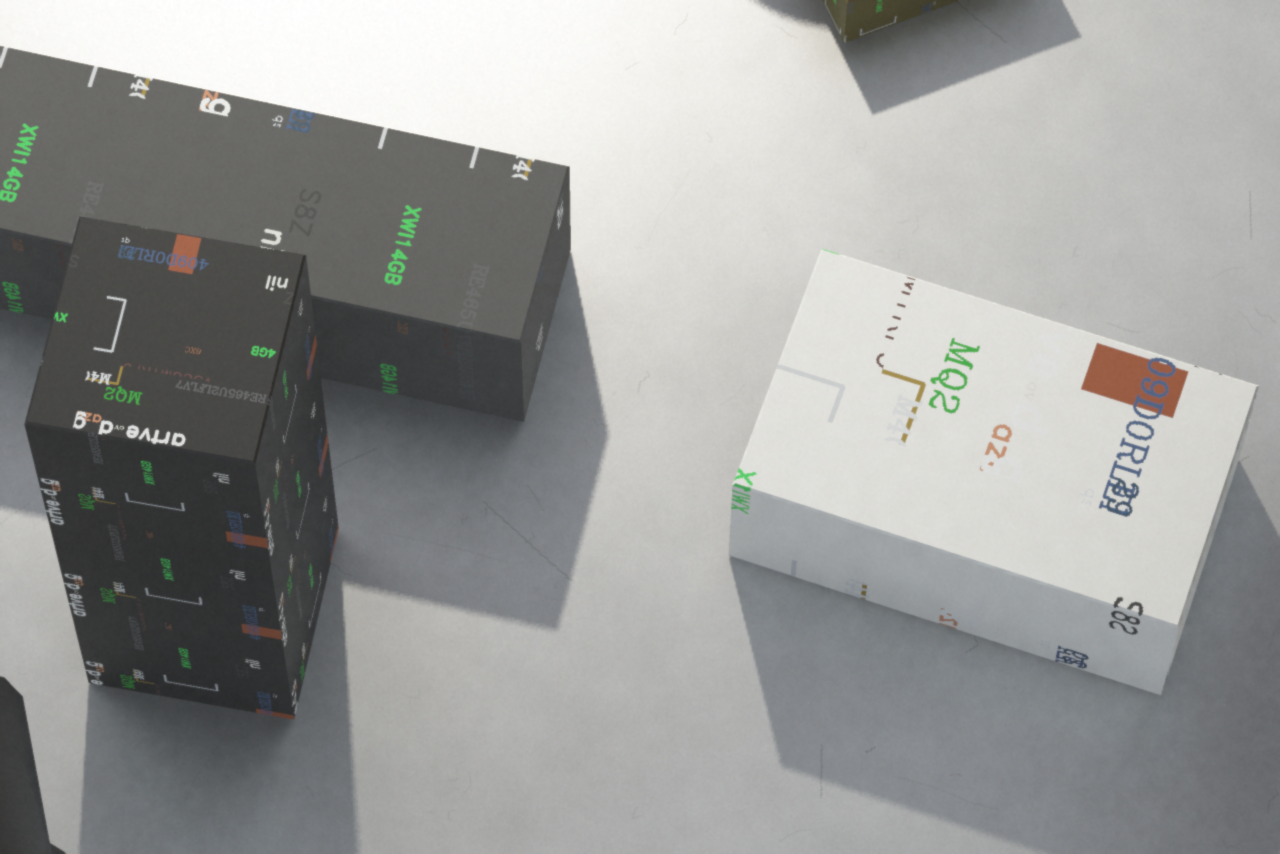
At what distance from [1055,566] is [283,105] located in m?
0.34

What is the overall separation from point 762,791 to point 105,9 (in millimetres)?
380

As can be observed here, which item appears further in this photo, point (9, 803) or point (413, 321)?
point (413, 321)

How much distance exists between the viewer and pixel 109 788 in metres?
1.69

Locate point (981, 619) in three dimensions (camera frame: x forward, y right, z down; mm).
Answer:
(1696, 115, 65)

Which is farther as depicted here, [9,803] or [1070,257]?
[1070,257]

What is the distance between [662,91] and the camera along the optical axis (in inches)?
70.80

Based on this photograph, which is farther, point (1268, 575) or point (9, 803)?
point (1268, 575)

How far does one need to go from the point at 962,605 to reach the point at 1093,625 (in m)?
0.05

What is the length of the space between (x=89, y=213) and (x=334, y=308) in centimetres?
9.0

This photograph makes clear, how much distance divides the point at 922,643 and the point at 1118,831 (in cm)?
9.3

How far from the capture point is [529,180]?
67.36 inches

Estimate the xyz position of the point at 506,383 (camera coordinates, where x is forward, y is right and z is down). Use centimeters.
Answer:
(171.7, -4.6, -1.5)

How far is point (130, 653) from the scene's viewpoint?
5.471 ft

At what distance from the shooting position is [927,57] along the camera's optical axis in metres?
1.80

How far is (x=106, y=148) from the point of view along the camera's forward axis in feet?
5.63

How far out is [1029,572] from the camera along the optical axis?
1655 millimetres

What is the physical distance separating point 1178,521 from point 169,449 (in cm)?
35.5

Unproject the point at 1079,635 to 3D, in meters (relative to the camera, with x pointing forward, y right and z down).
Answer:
(1.680, 0.147, 0.070)

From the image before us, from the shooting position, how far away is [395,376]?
5.686 feet

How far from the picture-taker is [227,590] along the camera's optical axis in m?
1.60
